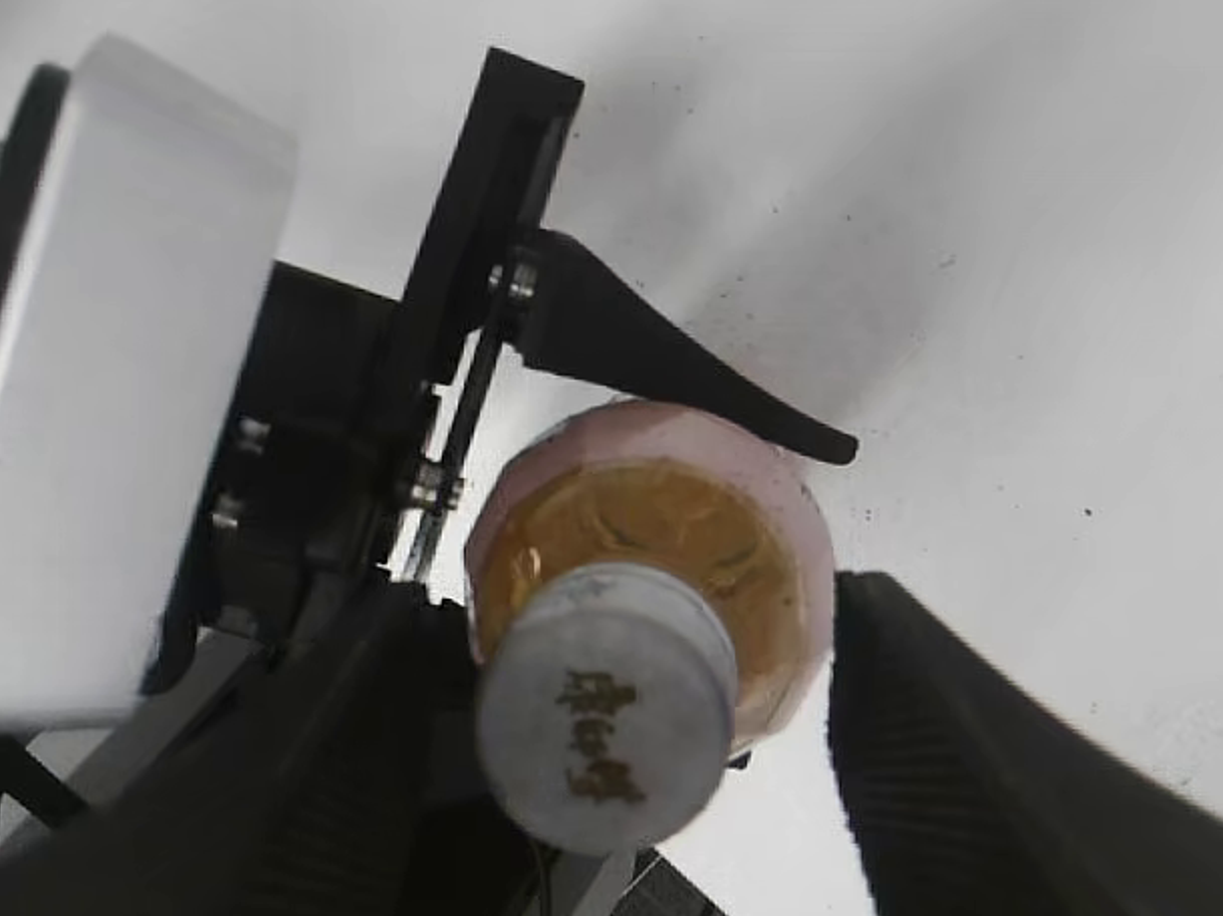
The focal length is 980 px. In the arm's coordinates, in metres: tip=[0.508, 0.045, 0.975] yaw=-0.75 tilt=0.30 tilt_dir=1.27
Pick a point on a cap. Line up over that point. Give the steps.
Cap: at (603, 734)
Going straight down, the gripper lands at: (633, 651)
Error right in the image ≈ -0.003 m
Error up in the image ≈ -0.006 m
Image right, in the arm's axes = (cos(yaw), sin(yaw)) = (cos(-0.75), sin(-0.75)) = (0.732, -0.682)
Image up, in the arm's axes = (-sin(yaw), cos(yaw)) = (0.682, 0.732)
Move = error right × image right + error up × image up = -0.003 × (0.732, -0.682) + (-0.006) × (0.682, 0.732) = (-0.006, -0.002) m
New position = tip + move = (0.508, 0.045) + (-0.006, -0.002) = (0.502, 0.043) m
Length of the move = √((-0.006)² + (-0.002)²) = 0.006 m
Lined up already (within 0.02 m)? 0.006 < 0.02, so yes
